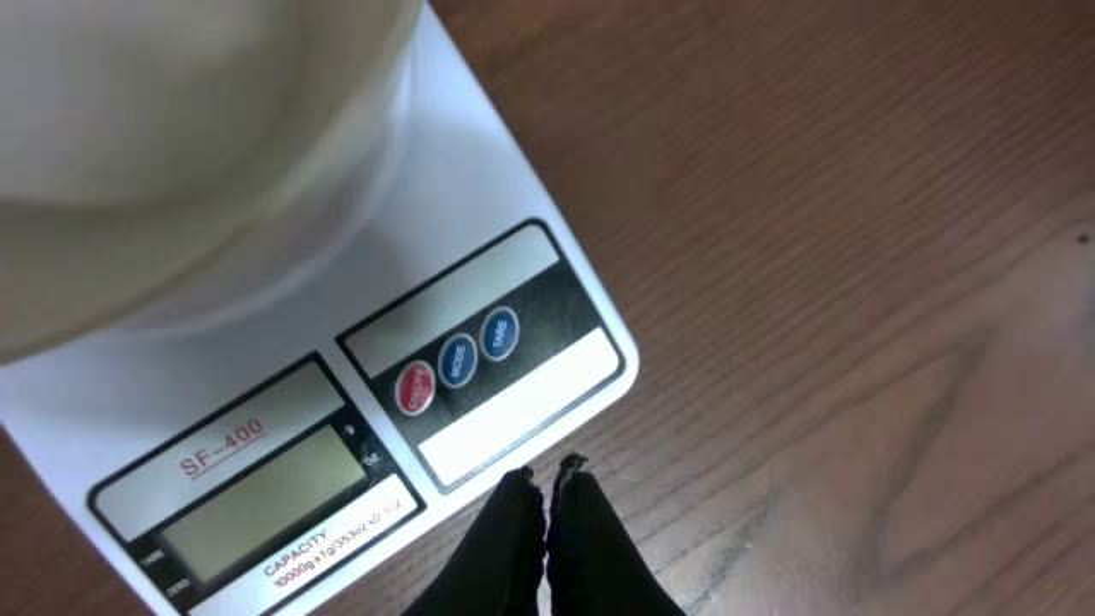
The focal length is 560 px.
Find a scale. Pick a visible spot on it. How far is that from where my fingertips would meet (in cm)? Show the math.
Where the fingertips would meet: at (546, 505), depth ≈ 9.5 cm
Scale: at (252, 447), depth ≈ 14.8 cm
Ahead = object depth - fingertip depth = 14.8 - 9.5 = 5.3 cm
Right of the fingertips ≈ -8.0 cm
Down from the fingertips ≈ 0.4 cm
Total distance = √(ahead² + right² + down²) = √(5.3² + (-8.0)² + 0.4²) = 9.6 cm
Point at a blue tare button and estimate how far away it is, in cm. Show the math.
Position in the image: (500, 332)
Edges: (492, 360), (507, 308)
Span in pixels = √((507 - 492)² + (360 - 308)²) = 54 px
True span ≈ 1.6 cm
Distance = focal length · true span / span in pixels = 560 · 1.6 / 54 = 16.6 cm
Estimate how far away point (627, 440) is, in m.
0.19
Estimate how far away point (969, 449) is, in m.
0.21
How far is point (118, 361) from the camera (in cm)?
14.1
